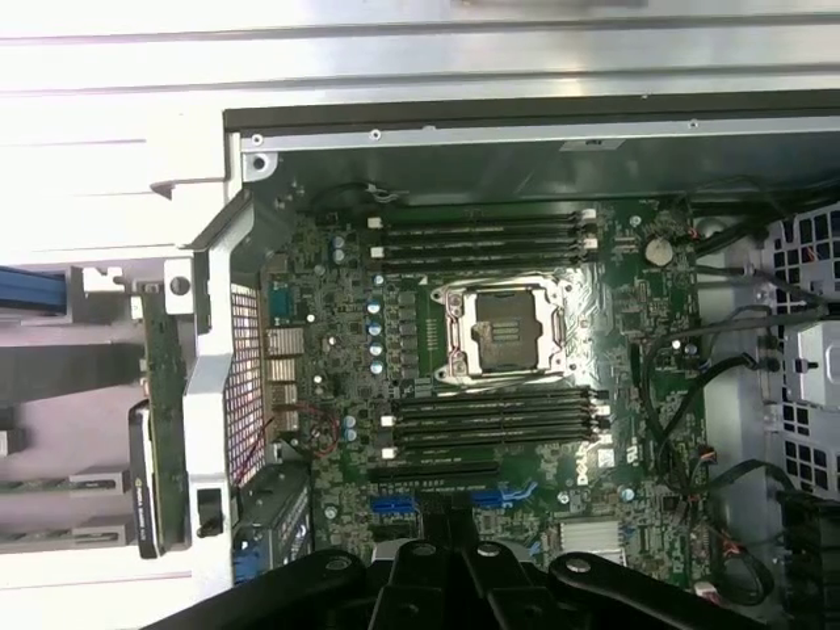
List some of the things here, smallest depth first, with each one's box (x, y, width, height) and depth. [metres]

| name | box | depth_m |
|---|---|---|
| blue plastic part | [232, 545, 30, 40] | 0.241 |
| blue plastic part | [0, 266, 67, 48] | 0.307 |
| green circuit board | [140, 293, 48, 257] | 0.310 |
| black cable | [307, 180, 72, 35] | 0.332 |
| black cable | [692, 459, 105, 35] | 0.352 |
| blue plastic part | [268, 284, 26, 39] | 0.356 |
| black cable | [663, 353, 96, 85] | 0.358 |
| black cable | [711, 547, 65, 59] | 0.361 |
| green circuit board | [261, 200, 448, 387] | 0.365 |
| silver CPU socket | [432, 276, 135, 110] | 0.366 |
| black cable | [690, 178, 150, 41] | 0.366 |
| black cable | [696, 265, 135, 39] | 0.387 |

